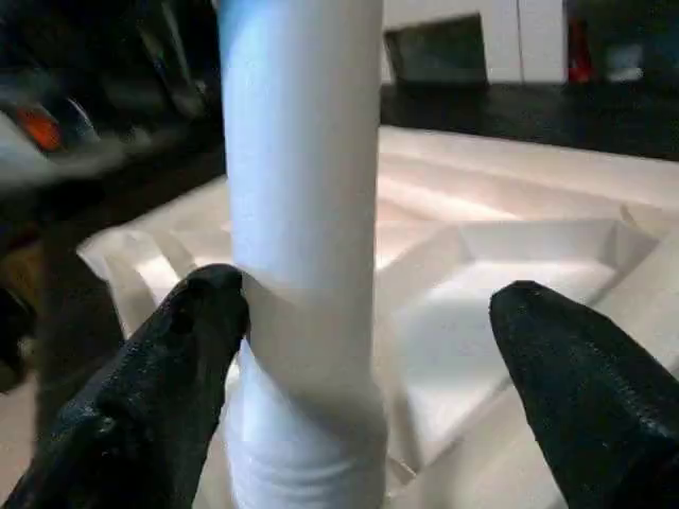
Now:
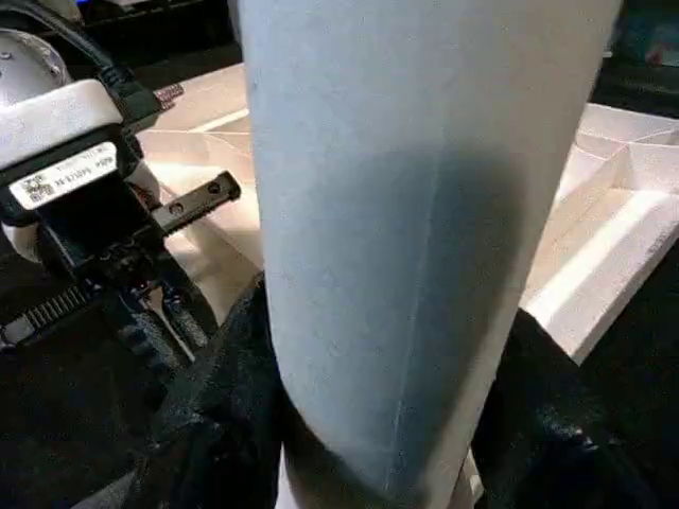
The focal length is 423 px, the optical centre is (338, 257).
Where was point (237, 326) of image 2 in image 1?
on the gripper
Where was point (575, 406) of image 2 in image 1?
on the gripper
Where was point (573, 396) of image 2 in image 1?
on the gripper
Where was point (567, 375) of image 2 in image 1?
on the gripper
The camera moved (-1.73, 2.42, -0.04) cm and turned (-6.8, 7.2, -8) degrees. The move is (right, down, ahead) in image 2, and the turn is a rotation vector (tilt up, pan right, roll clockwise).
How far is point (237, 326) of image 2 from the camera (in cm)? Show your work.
Match in image 1: it moves with the camera, so can't triangulate
Depth ≈ 7.8 cm
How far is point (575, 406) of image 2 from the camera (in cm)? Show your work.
Match in image 1: it moves with the camera, so can't triangulate
Depth ≈ 6.3 cm
